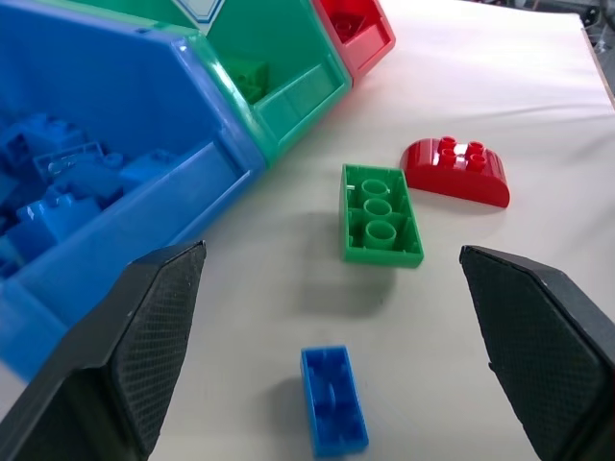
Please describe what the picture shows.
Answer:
Two dark gripper fingers frame a pale surface on which green, red and blue toy bricks lie beside blue, green and red plastic bins.
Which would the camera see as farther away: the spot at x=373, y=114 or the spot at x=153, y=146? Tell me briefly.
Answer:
My answer is the spot at x=373, y=114.
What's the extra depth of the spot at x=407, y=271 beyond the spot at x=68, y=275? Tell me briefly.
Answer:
78 millimetres.
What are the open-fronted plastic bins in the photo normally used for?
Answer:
Storing and sorting small items
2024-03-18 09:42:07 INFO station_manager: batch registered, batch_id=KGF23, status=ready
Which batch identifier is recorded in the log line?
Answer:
KGF23
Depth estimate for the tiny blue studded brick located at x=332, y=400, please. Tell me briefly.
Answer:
Maybe 122 millimetres.
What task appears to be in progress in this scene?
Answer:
Toy bricks appear to be being sorted into bins by colour.
